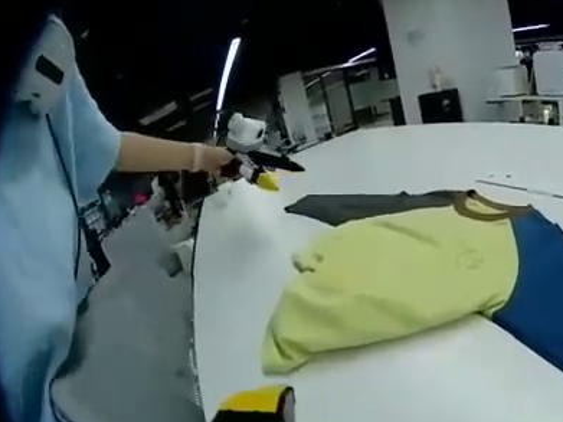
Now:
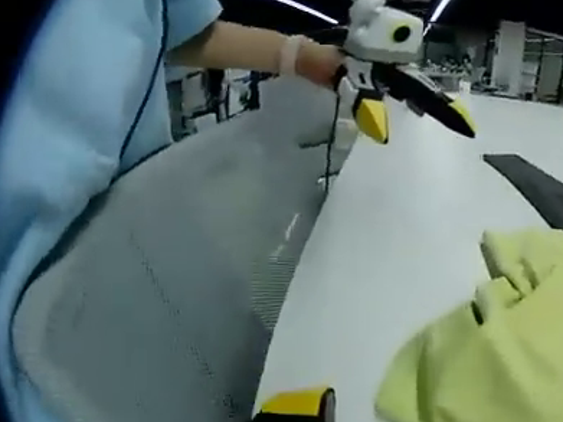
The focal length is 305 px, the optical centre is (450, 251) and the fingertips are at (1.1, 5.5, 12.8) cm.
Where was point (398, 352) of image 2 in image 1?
[263, 338]
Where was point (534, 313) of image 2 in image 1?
[322, 272]
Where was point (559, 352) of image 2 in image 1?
[341, 281]
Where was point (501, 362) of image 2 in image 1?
[303, 298]
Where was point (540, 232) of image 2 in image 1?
[325, 233]
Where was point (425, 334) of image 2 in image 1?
[271, 320]
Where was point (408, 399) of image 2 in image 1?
[274, 352]
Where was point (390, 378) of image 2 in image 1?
[264, 352]
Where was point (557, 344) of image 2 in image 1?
[340, 279]
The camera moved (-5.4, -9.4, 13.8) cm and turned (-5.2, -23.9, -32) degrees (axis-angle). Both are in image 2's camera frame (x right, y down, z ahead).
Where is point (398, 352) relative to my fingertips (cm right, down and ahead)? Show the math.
Same point in image 1: (263, 338)
Lens distortion: too large to triangulate
Depth by eye ≈ 20.5 cm
Right of the camera ≈ -3.7 cm
Down from the camera ≈ 7.1 cm
Offset = (right, down, depth) - fingertips = (-3.7, 7.1, 20.5) - (1.1, 5.5, 12.8) = (-4.8, 1.6, 7.7) cm
Between the fingers? no
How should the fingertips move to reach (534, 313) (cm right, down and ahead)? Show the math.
Same point in image 1: (322, 272)
Lens distortion: too large to triangulate
Depth by eye ≈ 21.3 cm
Right of the camera ≈ 6.1 cm
Down from the camera ≈ 4.5 cm
Offset = (right, down, depth) - fingertips = (6.1, 4.5, 21.3) - (1.1, 5.5, 12.8) = (5.0, -1.0, 8.5) cm
Between the fingers? no
